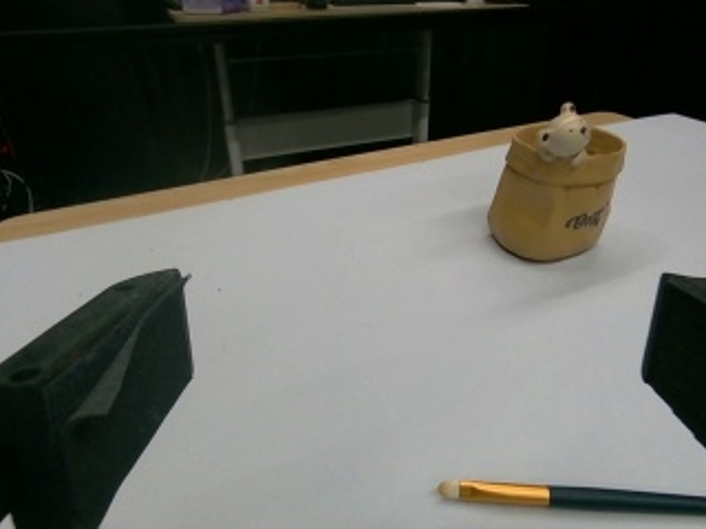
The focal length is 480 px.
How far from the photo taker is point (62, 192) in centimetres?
170.3

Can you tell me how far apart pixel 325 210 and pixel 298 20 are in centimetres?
85.7

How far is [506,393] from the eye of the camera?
235 millimetres

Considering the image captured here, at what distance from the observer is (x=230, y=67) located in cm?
158.0

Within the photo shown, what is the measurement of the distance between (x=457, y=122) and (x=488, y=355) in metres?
1.867

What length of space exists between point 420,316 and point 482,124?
1926 millimetres

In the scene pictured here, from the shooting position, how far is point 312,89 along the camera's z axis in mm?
1731

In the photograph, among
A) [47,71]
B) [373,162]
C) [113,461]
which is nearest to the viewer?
[113,461]

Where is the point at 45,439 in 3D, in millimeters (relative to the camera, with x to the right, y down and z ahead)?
(-36, 21, 58)

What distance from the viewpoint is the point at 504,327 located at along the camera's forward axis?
0.278 meters

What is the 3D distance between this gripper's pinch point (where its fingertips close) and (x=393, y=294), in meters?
0.195

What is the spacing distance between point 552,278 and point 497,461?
0.507 feet

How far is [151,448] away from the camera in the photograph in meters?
0.216

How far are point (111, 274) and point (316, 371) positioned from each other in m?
0.176

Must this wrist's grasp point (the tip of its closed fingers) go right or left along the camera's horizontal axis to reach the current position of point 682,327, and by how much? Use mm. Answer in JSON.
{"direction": "right", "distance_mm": 43}

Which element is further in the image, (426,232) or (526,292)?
(426,232)

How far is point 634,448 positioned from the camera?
0.677 ft

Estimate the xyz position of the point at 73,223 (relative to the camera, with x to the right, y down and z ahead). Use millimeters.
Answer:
(-251, -37, 440)

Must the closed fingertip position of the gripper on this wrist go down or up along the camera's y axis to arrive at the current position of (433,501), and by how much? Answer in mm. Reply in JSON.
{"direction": "down", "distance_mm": 87}

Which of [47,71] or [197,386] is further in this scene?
[47,71]

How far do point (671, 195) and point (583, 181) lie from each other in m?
0.187

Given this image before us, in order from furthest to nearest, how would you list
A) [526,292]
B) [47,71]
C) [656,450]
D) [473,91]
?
[473,91] → [47,71] → [526,292] → [656,450]

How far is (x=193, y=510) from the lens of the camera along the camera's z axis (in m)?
0.191

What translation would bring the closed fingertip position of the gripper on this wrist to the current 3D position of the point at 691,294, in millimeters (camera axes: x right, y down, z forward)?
(43, -3, -35)

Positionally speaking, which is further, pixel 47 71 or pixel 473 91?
pixel 473 91

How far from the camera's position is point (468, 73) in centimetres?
190.0

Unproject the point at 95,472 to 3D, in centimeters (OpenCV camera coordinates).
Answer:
(-3.4, 2.8, 6.5)
